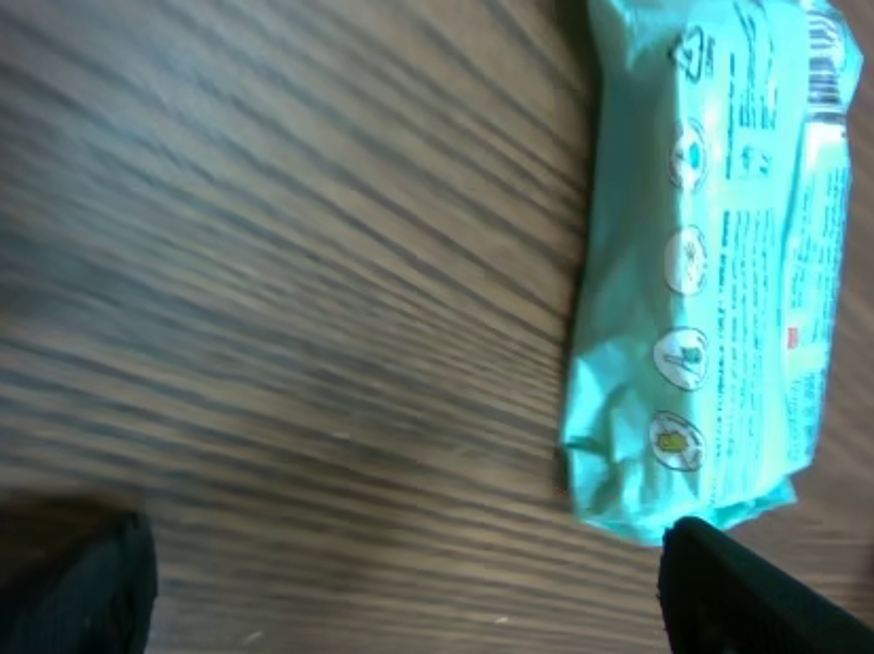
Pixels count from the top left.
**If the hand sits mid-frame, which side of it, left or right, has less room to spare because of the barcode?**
Right

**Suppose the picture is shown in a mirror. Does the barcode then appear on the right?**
No

